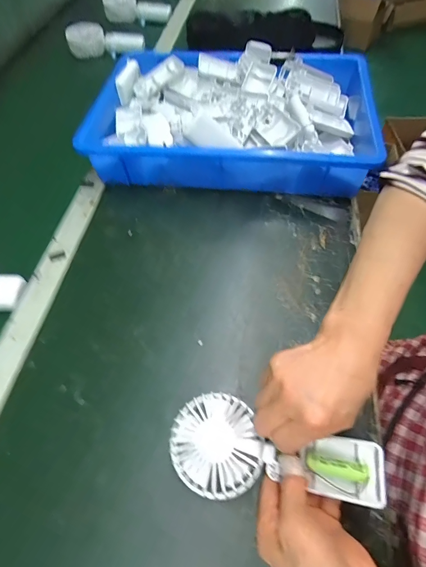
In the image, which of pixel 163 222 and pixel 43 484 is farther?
pixel 163 222

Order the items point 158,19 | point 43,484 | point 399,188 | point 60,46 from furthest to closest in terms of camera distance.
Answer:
point 158,19 > point 60,46 > point 43,484 > point 399,188

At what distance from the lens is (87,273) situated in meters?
0.426

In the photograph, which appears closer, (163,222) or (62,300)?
(62,300)

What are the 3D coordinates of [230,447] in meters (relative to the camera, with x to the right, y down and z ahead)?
(0.016, 0.144, 0.282)

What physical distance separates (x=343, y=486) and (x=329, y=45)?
3.068 ft

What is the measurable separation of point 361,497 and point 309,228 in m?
0.327

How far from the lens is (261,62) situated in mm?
553

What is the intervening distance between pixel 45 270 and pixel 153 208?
0.572ft

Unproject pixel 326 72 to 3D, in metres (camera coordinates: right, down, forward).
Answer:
(0.202, -0.377, 0.573)

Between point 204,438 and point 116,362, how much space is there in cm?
14.1

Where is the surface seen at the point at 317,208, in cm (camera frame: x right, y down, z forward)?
(15.8, -11.4, 48.7)

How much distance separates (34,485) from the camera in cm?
31.4

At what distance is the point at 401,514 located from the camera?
1.008 feet

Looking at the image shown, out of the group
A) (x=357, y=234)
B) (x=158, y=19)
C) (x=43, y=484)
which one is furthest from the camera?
(x=158, y=19)

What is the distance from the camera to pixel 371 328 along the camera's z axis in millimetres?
257

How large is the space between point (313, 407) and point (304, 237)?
0.273m

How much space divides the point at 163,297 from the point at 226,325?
0.088 m

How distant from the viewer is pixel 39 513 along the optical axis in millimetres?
301

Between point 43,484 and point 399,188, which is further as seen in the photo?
point 43,484

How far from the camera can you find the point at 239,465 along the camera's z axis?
0.913ft

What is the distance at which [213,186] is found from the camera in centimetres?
50.1

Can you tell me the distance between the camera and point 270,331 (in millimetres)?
387
